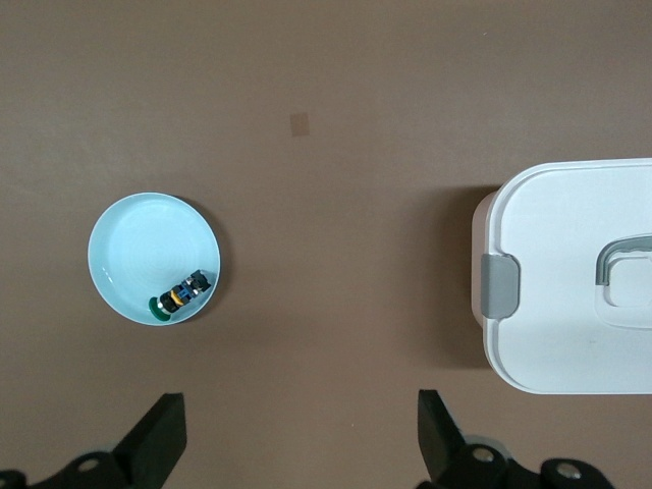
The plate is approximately 18.6 cm in width.
